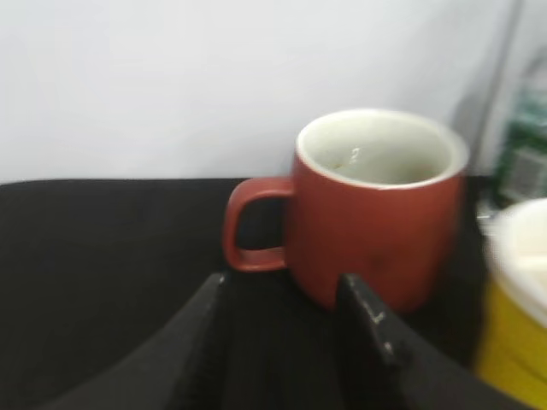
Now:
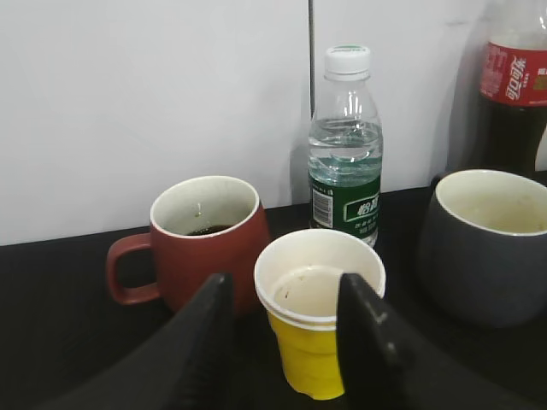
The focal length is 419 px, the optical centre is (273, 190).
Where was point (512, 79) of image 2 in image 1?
out of view
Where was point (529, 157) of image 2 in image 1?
out of view
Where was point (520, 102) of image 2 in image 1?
out of view
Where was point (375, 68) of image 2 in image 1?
out of view
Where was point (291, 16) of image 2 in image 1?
out of view
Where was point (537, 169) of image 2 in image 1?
out of view
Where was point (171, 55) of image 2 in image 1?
out of view
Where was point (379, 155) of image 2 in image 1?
out of view
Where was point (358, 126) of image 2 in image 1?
out of view
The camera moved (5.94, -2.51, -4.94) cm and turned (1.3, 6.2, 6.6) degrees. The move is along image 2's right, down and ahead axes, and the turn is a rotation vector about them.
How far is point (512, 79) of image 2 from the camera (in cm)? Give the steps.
Same point in image 1: out of view, so can't triangulate
Depth ≈ 33.1 cm
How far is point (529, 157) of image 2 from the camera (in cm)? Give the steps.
Same point in image 1: out of view, so can't triangulate
Depth ≈ 37.0 cm
